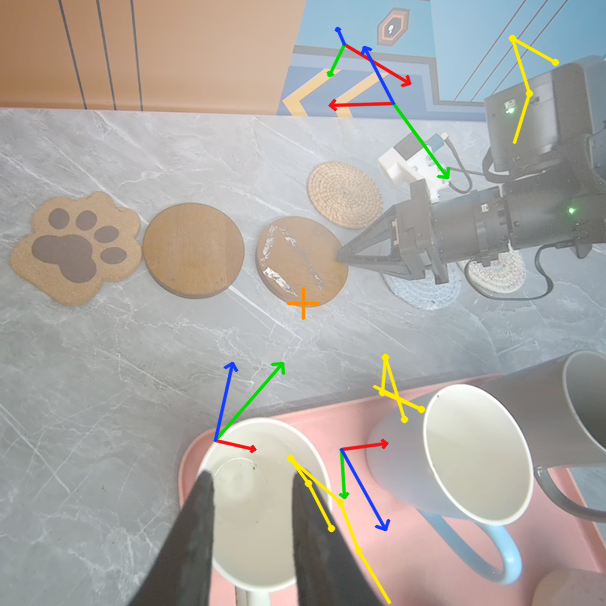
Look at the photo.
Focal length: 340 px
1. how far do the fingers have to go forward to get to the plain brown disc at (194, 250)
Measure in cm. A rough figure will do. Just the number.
29
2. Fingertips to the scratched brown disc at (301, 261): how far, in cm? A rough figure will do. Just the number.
31
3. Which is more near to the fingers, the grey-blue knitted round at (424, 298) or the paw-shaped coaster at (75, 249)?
paw-shaped coaster
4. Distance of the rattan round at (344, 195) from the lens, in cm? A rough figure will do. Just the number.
46
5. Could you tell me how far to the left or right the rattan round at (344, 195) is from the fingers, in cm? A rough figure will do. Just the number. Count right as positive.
13
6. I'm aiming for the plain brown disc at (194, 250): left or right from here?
left
